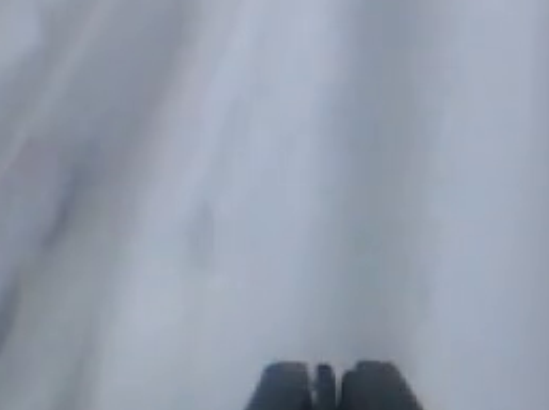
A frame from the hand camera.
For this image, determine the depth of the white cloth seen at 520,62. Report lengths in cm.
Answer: 65.2
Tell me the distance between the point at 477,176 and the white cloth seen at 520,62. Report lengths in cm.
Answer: 7.6
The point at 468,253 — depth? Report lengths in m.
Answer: 0.652
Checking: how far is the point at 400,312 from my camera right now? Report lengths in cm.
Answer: 65.2
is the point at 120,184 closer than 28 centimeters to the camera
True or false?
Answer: False
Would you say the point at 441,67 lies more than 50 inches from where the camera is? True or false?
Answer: False
